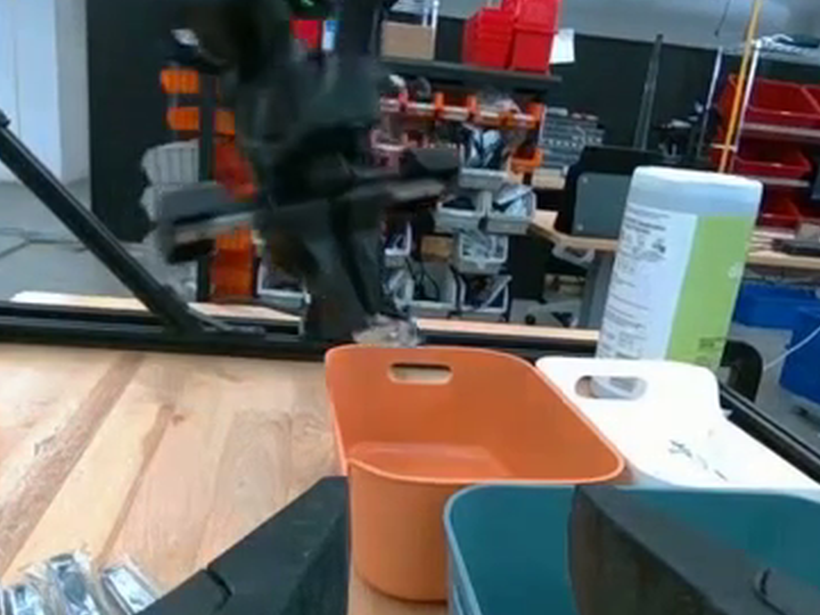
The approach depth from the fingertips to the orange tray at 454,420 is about 0.406 metres.
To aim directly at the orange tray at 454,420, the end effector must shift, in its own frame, down.
